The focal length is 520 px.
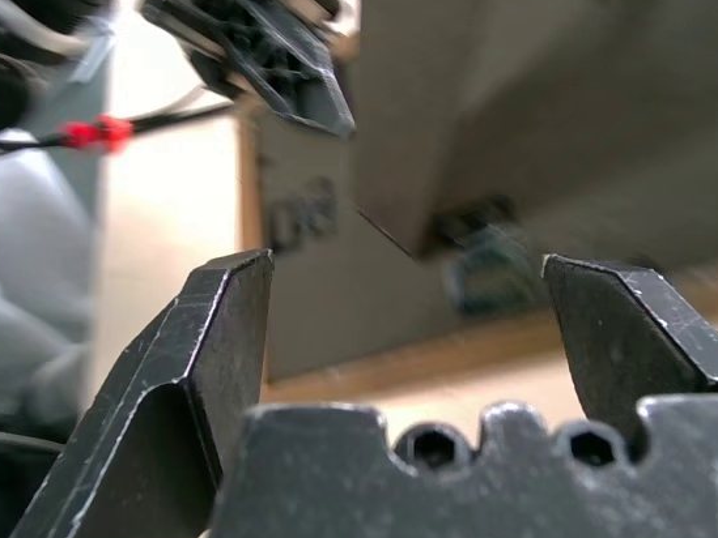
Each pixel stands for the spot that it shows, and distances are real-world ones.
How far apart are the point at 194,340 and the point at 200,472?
0.02m

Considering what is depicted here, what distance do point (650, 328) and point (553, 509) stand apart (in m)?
0.03

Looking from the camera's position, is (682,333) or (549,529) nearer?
(549,529)

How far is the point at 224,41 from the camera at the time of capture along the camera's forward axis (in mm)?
187

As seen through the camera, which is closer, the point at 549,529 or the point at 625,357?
the point at 549,529

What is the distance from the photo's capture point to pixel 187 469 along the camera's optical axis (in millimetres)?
66

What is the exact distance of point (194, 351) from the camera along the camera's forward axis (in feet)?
0.21

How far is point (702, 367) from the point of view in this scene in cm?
5.9

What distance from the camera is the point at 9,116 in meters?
0.32

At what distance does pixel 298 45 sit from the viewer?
19.2cm

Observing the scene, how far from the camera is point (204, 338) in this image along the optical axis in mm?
66

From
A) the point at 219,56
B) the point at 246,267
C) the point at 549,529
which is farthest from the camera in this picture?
the point at 219,56

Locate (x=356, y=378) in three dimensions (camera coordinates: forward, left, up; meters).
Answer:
(0.186, 0.001, -0.039)

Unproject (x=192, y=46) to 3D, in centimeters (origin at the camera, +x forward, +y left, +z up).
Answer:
(19.4, 6.3, 8.4)

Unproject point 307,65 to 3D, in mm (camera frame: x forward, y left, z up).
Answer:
(191, 19, 76)

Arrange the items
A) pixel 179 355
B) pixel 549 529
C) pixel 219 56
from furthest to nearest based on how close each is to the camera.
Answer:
pixel 219 56 → pixel 179 355 → pixel 549 529

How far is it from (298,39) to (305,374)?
4.96 inches

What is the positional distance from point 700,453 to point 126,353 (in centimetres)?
6.4

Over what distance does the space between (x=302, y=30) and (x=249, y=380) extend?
157 mm

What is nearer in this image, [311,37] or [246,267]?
[246,267]

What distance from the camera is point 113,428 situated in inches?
2.28

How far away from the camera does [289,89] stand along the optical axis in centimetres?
19.2
